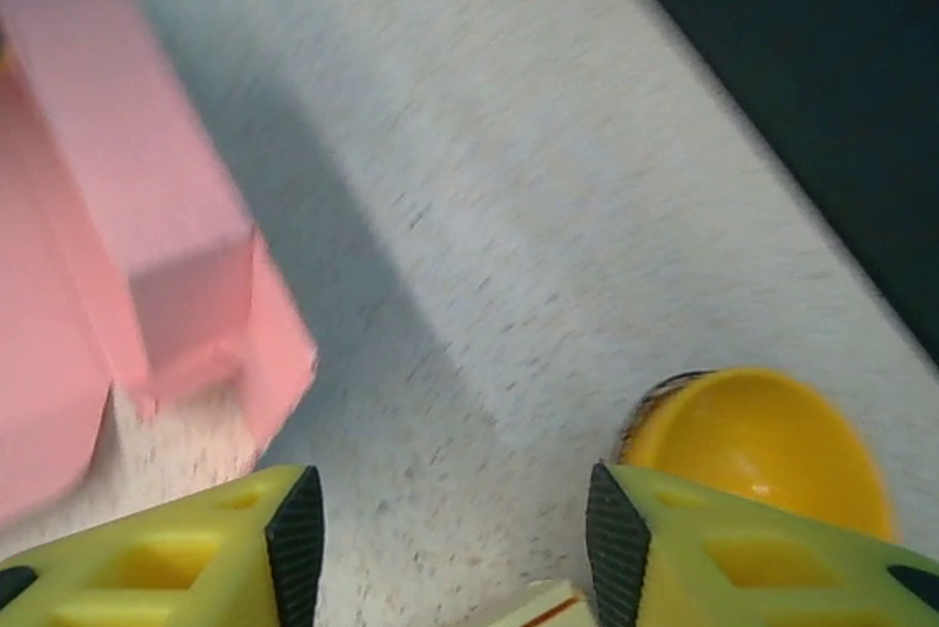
Which horizontal direction should the box seen at (5, 348) be moved so that it is in the centre of the image, not off to one side?
1. left 2. right
-> 2.
Which direction, right or left, gets the box seen at (5, 348) over to the yellow bowl seen at (757, 458)?
1. right 2. left
-> 1.
In the image, should the box seen at (5, 348) move up or down to reach the yellow bowl seen at (757, 458)?
1. up 2. down
-> 2.
Would 8 centimeters of travel straight ahead put the fingertips short of the box seen at (5, 348)?
1. Yes 2. No
-> 1.
